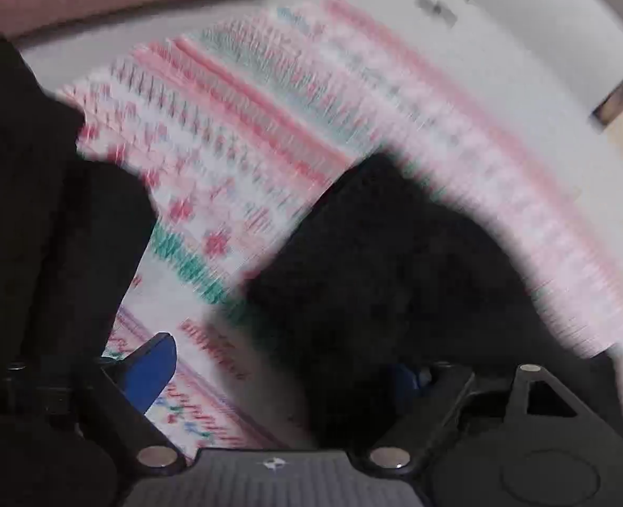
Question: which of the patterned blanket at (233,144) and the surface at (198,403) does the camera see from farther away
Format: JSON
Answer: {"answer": "patterned blanket at (233,144)"}

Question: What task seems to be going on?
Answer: Handling or folding dark fabric

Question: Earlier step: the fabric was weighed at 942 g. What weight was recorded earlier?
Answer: The recorded weight was 942 g.

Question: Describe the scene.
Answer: A gripper with blue pads is close to dark, soft-looking fabric. Beneath it lies a white cloth with rows of red, pink and green patterns, spread on a pale surface. The picture is blurred, as if the camera or fabric is moving.

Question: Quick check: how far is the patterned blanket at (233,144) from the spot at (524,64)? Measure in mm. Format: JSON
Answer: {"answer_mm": 972}

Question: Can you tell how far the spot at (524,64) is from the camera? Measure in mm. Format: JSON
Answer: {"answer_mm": 845}

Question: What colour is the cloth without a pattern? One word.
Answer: Black

